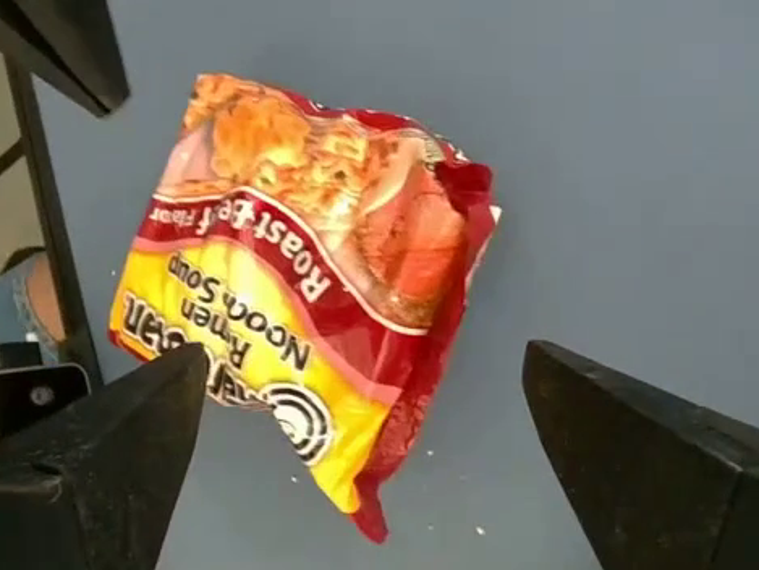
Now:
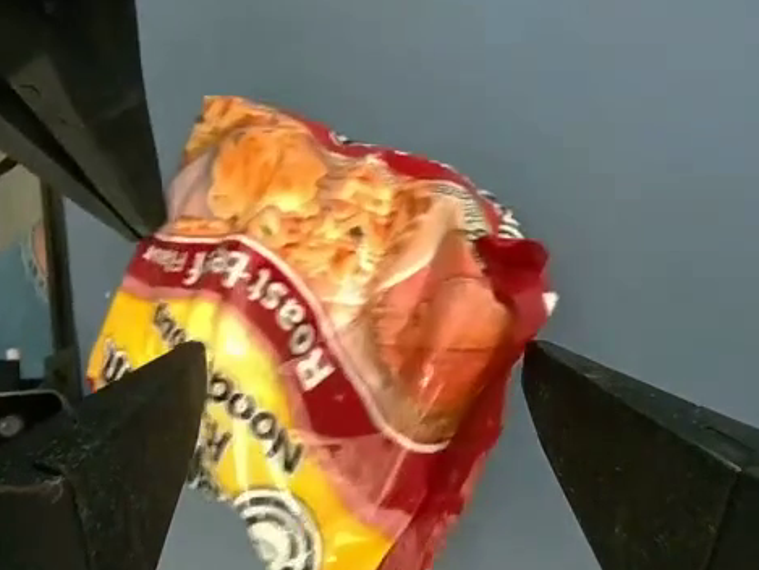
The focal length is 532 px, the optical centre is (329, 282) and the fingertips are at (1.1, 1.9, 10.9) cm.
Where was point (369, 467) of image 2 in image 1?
[365, 353]
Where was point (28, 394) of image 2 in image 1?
[52, 367]
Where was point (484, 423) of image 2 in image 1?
[454, 310]
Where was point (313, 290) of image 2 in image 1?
[309, 223]
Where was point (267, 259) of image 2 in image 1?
[268, 203]
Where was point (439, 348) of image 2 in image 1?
[413, 250]
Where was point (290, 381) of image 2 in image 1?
[296, 297]
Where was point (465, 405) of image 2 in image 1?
[438, 296]
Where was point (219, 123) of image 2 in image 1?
[213, 99]
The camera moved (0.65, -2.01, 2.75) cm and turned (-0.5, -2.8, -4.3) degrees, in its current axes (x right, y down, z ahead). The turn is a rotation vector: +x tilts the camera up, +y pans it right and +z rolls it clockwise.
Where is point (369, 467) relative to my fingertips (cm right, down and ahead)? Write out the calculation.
In image 1: (365, 353)
Lens distortion: small
With the camera's turn undone = (365, 353) rotated by (0.5, 2.8, 4.3) degrees = (386, 352)
Shift in y = 352 − 467 = -115 px
Pixels from centre = 352 − 282 = 70 px
Depth = (focal length × move down − pixels from centre × move ahead) / shift = (532 × (-2.01) − 70 × 2.75) / (-115) = (-1069.32 − 192.5) / (-115) = -1261.82 / (-115) = 11.0 cm
Right of the camera = (x − centre x) × depth / focal length = (369 − 329) × 11.0 / 532 = 0.8 cm
Down from the camera = (y − centre y) × depth / focal length = (467 − 282) × 11.0 / 532 = 3.8 cm
From the fingertips = (right, down, depth) − fingertips = (0.8, 3.8, 11.0) − (1.1, 1.9, 10.9) = (-0.3, 1.9, 0.1) cm
Between the fingers? no
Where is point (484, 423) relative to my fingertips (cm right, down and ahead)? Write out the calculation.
In image 1: (454, 310)
Lens distortion: small
With the camera's turn undone = (454, 310) rotated by (0.5, 2.8, 4.3) degrees = (479, 316)
Shift in y = 316 − 423 = -107 px
Pixels from centre = 316 − 282 = 34 px
Depth = (focal length × move down − pixels from centre × move ahead) / shift = (532 × (-2.01) − 34 × 2.75) / (-107) = (-1069.32 − 93.5) / (-107) = -1162.82 / (-107) = 10.9 cm
Right of the camera = (x − centre x) × depth / focal length = (484 − 329) × 10.9 / 532 = 3.2 cm
Down from the camera = (y − centre y) × depth / focal length = (423 − 282) × 10.9 / 532 = 2.9 cm
From the fingertips = (right, down, depth) − fingertips = (3.2, 2.9, 10.9) − (1.1, 1.9, 10.9) = (2.1, 1.0, 0.0) cm
Between the fingers? maybe
